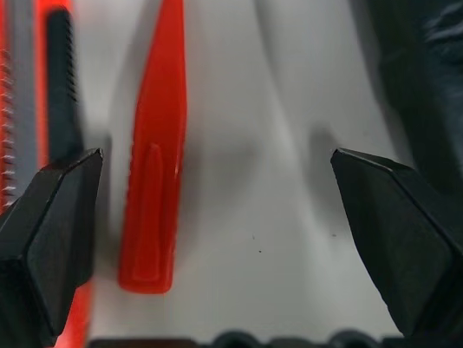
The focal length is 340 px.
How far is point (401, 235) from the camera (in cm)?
7.1
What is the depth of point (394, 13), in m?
0.10
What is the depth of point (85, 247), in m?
0.08
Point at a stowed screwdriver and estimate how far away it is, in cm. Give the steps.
Location: (160, 114)
Opposite edges: (136, 111), (185, 115)
Size in the image = sqrt((185 - 136)**2 + (115 - 111)**2) = 49 px
True size ~ 1.5 cm
Depth = focal length * true size / size in the image = 340 * 1.5 / 49 = 10.4 cm
